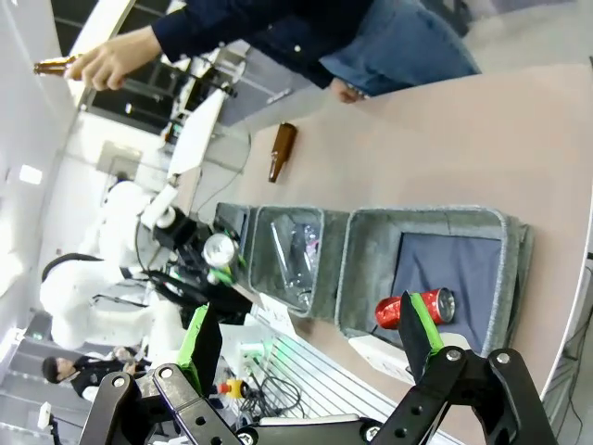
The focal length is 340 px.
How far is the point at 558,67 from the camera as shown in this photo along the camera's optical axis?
37.7 centimetres

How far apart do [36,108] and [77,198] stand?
2.311 meters

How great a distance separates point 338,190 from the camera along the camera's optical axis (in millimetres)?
776

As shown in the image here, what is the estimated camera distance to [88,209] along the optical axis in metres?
4.969

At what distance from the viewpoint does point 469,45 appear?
1.387 meters

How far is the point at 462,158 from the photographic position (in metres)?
0.519

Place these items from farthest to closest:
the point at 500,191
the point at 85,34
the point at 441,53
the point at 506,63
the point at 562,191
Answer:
the point at 85,34 > the point at 506,63 > the point at 441,53 > the point at 500,191 > the point at 562,191

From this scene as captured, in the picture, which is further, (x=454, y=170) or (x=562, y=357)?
(x=454, y=170)

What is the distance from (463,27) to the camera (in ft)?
4.696

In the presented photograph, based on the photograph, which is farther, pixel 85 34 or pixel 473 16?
pixel 85 34

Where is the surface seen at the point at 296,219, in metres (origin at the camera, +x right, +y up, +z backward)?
(-0.010, 0.023, -0.813)

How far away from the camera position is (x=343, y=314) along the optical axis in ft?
1.836

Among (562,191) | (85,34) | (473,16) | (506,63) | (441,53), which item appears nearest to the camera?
(562,191)

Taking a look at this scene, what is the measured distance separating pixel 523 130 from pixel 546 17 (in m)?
1.250

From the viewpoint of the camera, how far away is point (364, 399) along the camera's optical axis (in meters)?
0.679

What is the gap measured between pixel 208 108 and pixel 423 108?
1904mm

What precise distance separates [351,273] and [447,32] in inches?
26.21

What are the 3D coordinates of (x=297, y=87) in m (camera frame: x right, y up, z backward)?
(-0.028, 1.307, -2.940)

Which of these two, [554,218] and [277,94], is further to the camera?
[277,94]

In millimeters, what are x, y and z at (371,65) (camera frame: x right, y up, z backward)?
(175, 408, -763)

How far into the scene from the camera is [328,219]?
2.060 feet

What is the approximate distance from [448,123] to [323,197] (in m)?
0.357

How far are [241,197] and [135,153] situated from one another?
16.477ft
